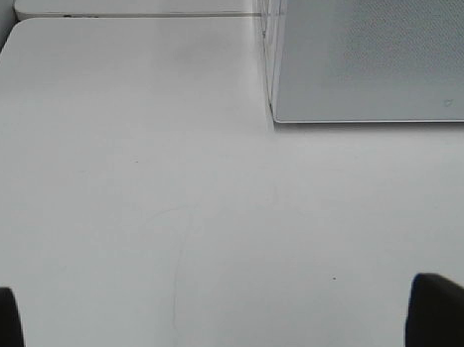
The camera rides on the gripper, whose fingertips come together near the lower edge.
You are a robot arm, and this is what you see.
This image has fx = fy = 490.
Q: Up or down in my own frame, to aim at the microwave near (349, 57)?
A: up
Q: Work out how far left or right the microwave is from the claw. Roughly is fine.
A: right 13 centimeters
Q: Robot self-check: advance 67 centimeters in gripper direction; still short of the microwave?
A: no
